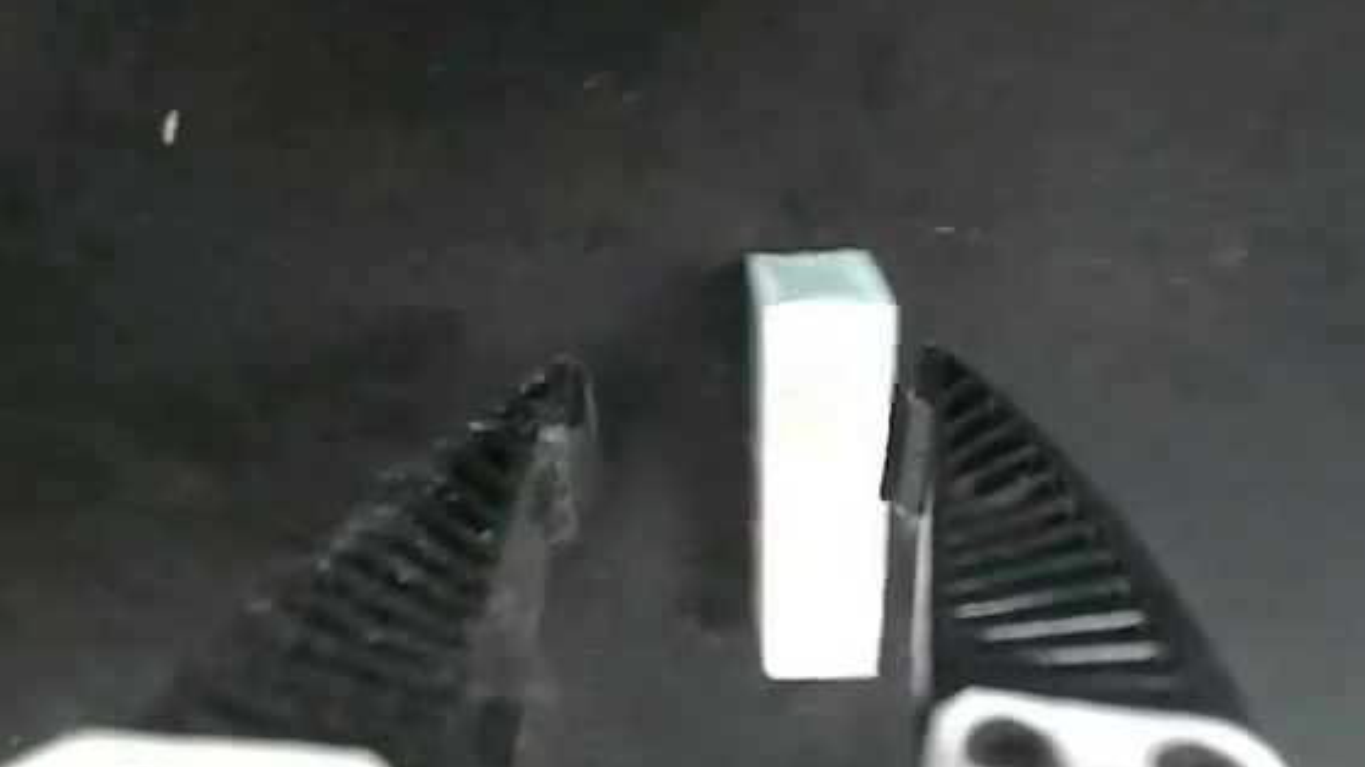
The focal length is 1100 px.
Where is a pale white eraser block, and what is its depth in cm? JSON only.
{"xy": [821, 462], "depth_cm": 14.5}
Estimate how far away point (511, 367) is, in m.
0.16
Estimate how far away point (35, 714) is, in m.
0.17
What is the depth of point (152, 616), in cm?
16.8
